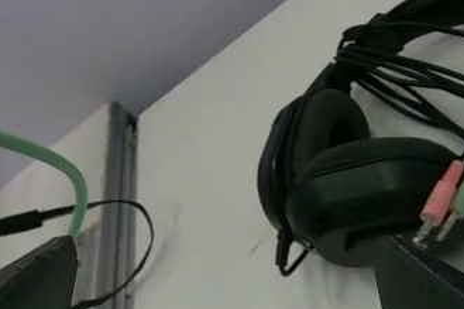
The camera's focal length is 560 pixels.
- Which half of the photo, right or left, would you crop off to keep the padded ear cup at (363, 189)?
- left
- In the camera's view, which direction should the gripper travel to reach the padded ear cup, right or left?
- right
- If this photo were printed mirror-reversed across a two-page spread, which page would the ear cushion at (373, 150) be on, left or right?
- left
